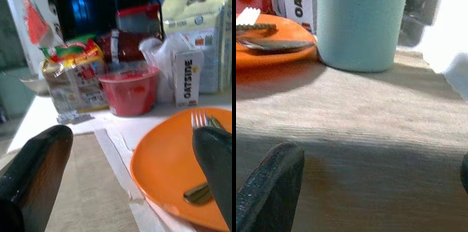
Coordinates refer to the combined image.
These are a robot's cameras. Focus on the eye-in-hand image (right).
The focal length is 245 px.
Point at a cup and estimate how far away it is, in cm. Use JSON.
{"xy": [358, 34], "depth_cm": 20.9}
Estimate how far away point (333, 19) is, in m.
0.211
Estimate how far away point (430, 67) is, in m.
0.265
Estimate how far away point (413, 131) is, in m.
0.130
